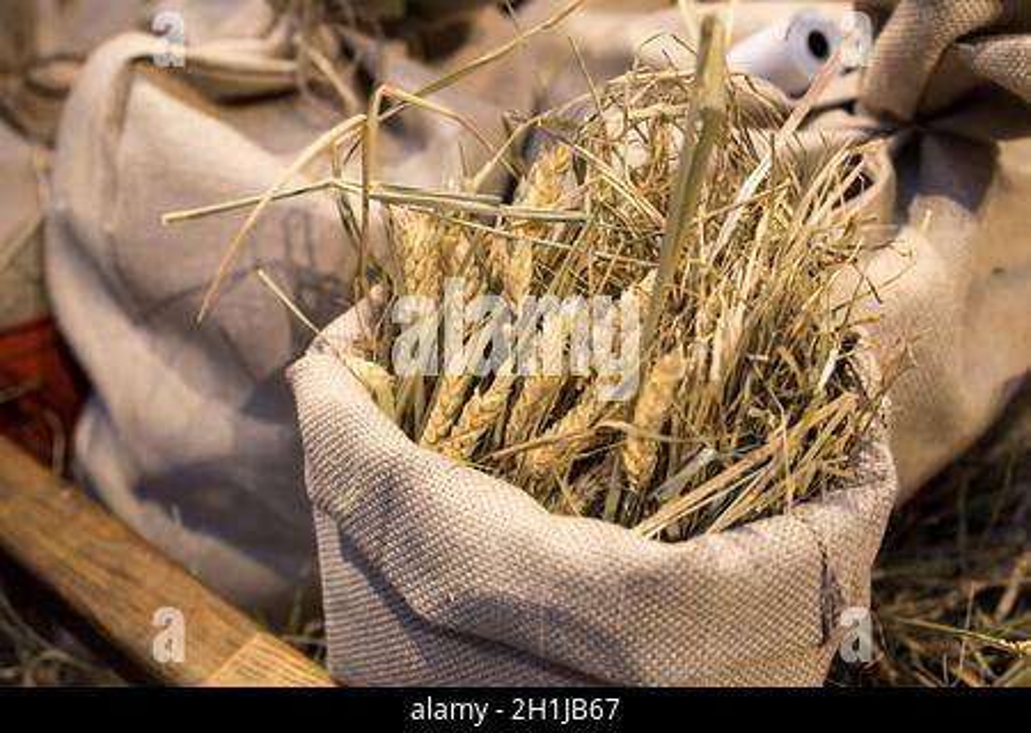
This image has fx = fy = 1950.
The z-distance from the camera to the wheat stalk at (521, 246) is 1010 mm.
